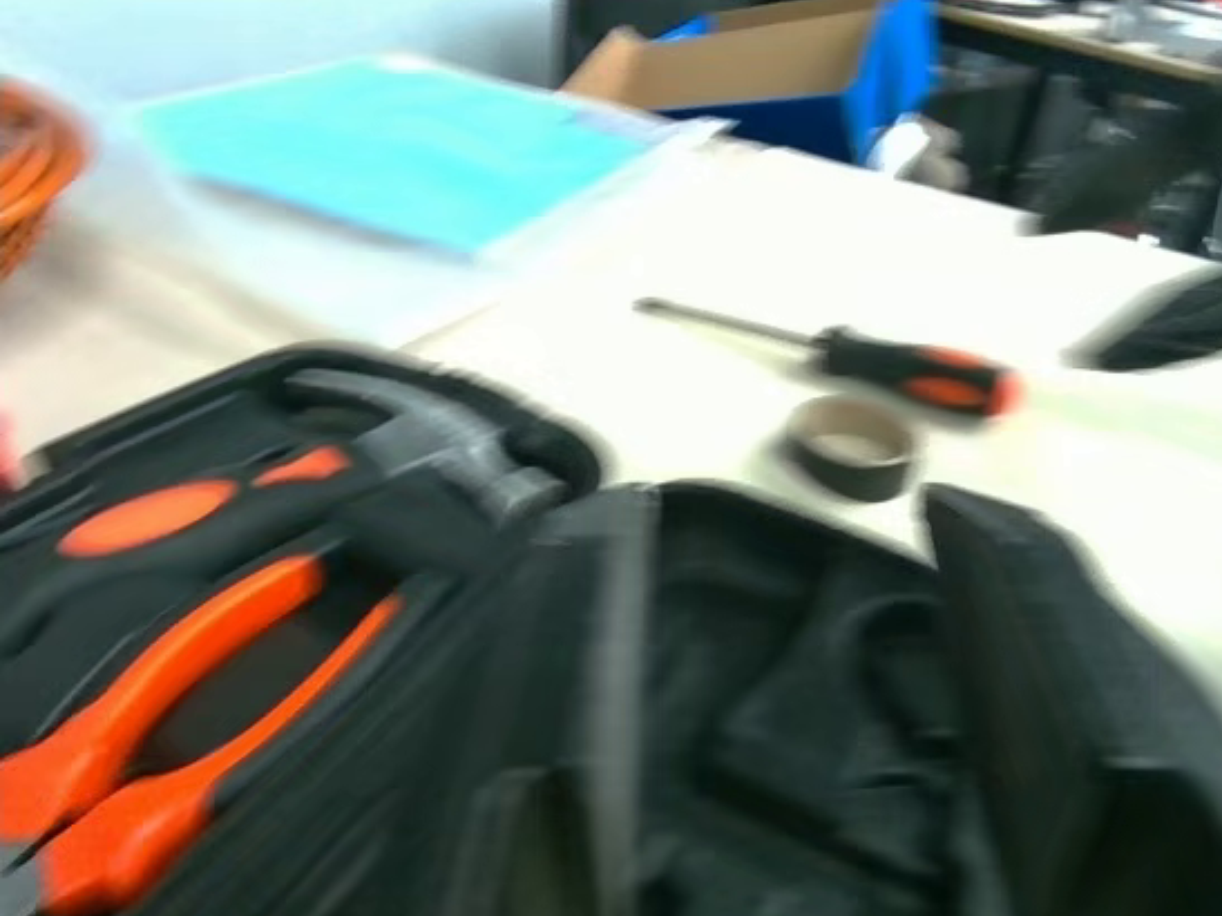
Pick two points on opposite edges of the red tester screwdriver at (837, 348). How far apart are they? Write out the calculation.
Actual size ~ 16.4 cm
Endpoints: (673, 301), (1015, 399)
Apparent size = sqrt((1015 - 673)**2 + (399 - 301)**2) = 356 px
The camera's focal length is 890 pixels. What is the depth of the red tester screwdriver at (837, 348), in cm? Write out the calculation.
Depth = focal length * actual size / apparent size = 890 * 16.4 / 356 = 41.0 cm
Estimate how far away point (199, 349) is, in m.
0.328
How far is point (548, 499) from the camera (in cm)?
26.3
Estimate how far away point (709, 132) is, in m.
0.651
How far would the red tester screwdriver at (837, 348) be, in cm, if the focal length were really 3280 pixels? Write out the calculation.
Depth = focal length * actual size / apparent size = 3280 * 16.4 / 356 = 151.1 cm
